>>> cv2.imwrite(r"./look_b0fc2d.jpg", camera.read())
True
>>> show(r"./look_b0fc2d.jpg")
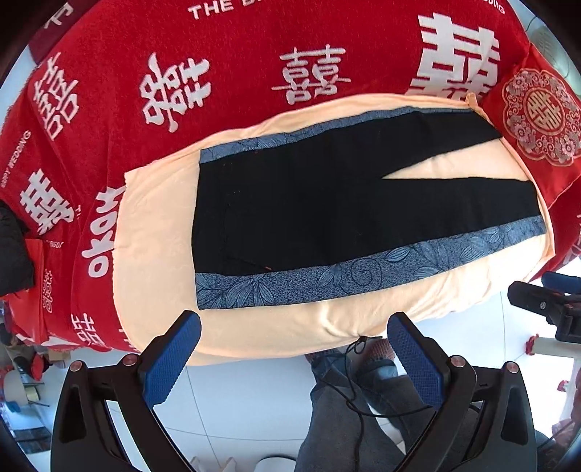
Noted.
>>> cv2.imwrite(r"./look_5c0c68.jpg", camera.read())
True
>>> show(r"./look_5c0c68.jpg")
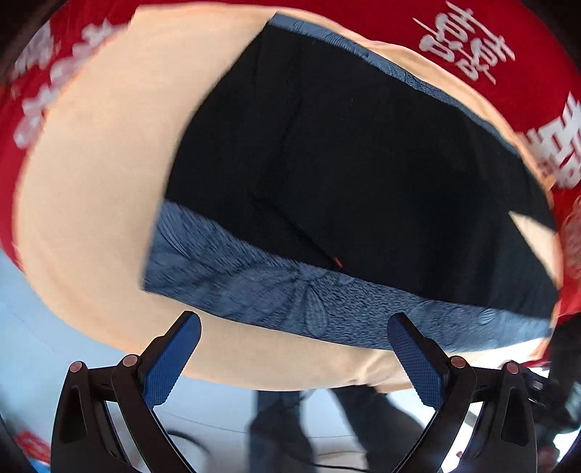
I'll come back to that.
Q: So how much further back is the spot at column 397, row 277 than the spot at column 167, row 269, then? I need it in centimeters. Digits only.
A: 3.7
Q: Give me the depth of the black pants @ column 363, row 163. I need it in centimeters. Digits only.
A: 19.5
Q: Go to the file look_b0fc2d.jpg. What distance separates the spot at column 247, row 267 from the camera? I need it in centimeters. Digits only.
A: 38.0
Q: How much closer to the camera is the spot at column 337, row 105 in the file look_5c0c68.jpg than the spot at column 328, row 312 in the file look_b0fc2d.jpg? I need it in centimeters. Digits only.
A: 18.3
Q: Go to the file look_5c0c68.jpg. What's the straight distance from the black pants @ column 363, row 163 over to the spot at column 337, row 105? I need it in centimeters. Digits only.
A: 7.1
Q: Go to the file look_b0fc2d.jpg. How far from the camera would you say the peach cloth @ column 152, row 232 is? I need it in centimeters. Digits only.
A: 43.8
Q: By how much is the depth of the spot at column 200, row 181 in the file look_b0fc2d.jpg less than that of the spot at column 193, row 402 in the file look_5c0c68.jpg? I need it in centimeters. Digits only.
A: 17.6
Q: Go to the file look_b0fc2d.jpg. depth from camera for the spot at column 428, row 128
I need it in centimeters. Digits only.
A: 41.5
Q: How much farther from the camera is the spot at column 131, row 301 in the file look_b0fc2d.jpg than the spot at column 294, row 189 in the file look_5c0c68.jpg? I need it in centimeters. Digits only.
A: 22.6
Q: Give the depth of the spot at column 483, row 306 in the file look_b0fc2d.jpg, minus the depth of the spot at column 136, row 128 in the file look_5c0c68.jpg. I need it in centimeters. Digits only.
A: 56.7
